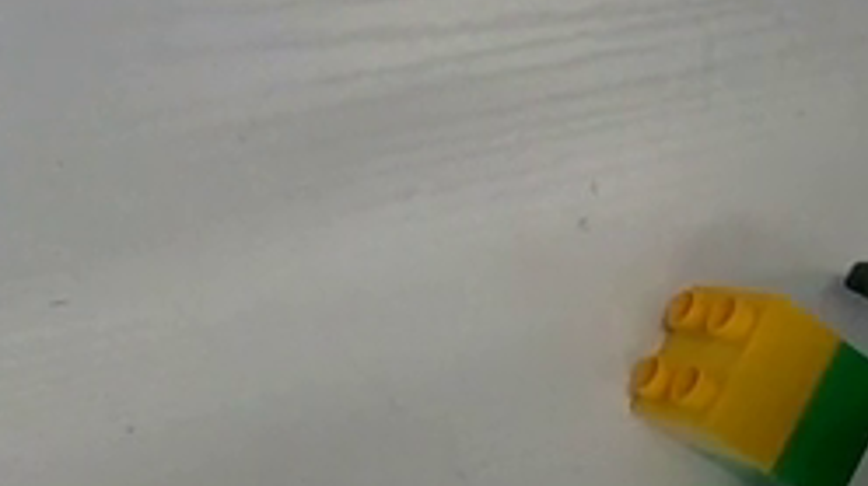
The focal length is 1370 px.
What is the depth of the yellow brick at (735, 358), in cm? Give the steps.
Physical span ≈ 3.4 cm
Endpoints: (691, 442), (771, 294)
Span in pixels = √((771 − 691)² + (442 − 294)²) = 168 px
Depth = focal length × physical span ÷ span in pixels = 1370 × 3.4 ÷ 168 = 27.7 cm
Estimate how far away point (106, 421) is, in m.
0.249
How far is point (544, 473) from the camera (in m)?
0.290
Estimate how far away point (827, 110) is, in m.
0.306
